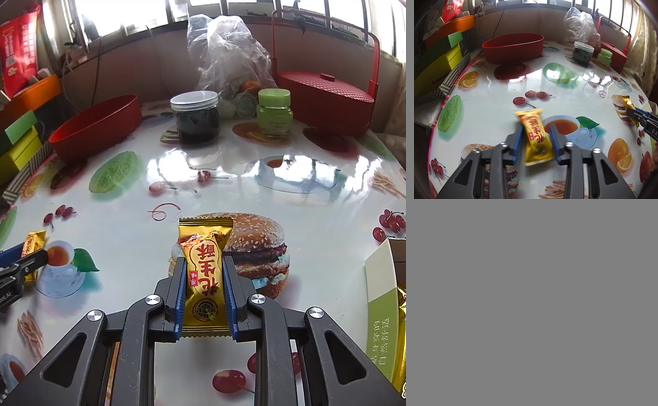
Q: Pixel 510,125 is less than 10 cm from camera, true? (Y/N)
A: N
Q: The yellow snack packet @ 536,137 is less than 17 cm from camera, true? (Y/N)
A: Y
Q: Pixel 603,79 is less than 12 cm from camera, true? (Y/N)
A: N
